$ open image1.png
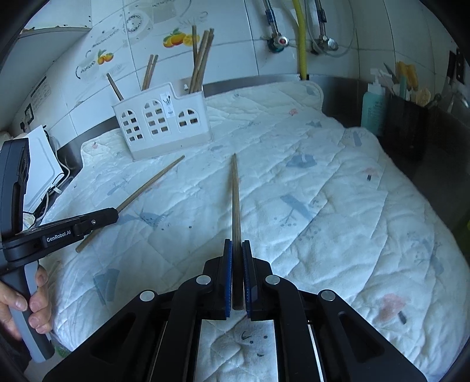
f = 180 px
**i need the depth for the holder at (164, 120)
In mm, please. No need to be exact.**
311 millimetres

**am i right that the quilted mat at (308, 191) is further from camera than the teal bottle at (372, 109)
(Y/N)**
N

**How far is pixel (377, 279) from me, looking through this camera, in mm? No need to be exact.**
97 millimetres

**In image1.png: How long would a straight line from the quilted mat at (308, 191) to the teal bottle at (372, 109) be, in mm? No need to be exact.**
310 millimetres

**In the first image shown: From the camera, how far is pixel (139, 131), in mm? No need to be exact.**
320 millimetres

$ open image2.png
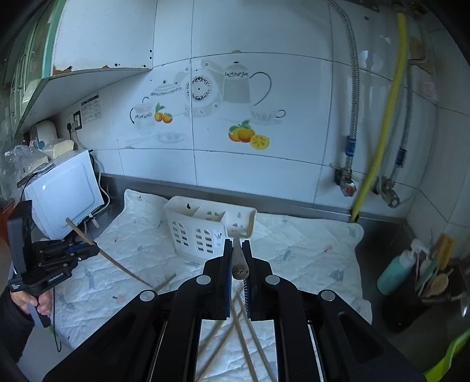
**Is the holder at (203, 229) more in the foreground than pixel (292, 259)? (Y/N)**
Y

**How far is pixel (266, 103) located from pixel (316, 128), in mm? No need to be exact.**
124 millimetres

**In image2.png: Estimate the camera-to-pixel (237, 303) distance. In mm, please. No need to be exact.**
329 millimetres

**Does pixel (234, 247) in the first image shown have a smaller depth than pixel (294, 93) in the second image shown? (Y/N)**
Y

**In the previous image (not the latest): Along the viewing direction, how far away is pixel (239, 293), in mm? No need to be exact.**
103 millimetres

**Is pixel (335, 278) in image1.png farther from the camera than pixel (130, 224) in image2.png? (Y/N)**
N

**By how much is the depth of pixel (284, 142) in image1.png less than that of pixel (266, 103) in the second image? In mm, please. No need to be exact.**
63 millimetres

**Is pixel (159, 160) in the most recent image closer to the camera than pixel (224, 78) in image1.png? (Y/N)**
N

